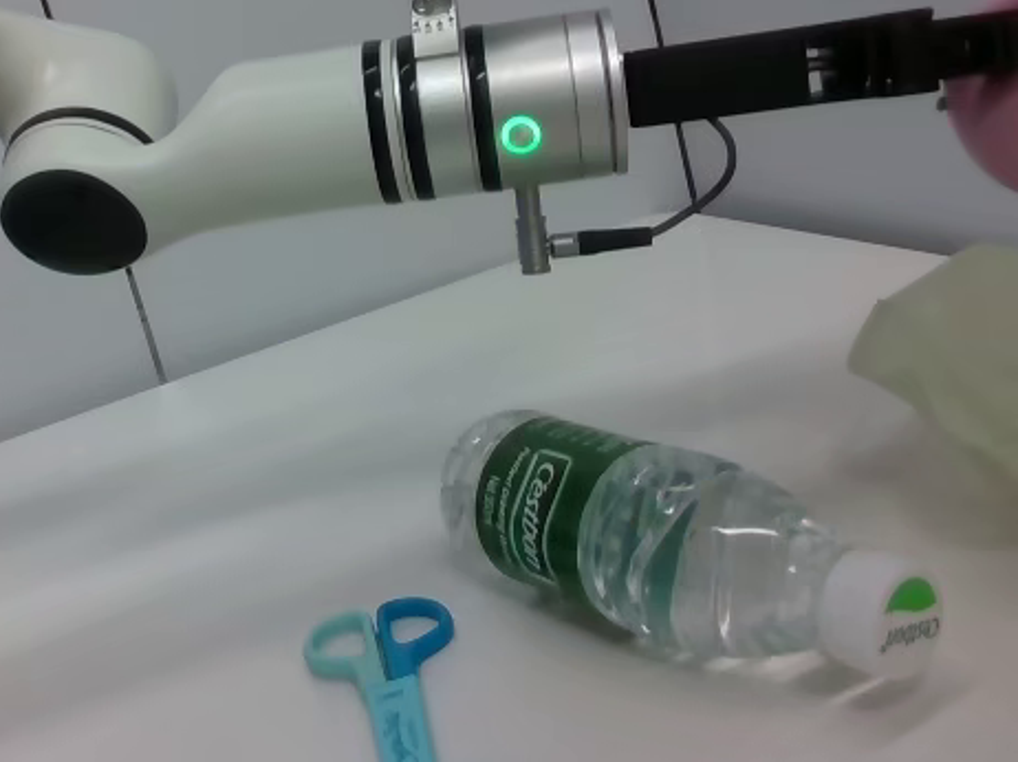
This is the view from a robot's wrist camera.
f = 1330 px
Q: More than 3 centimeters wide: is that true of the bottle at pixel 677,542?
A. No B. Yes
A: B.
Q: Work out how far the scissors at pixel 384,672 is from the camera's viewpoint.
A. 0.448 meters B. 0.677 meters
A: A.
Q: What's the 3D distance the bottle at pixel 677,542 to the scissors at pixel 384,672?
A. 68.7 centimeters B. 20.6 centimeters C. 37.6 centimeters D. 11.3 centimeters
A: D.
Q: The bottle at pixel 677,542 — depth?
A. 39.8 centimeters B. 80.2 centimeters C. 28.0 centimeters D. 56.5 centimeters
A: A.
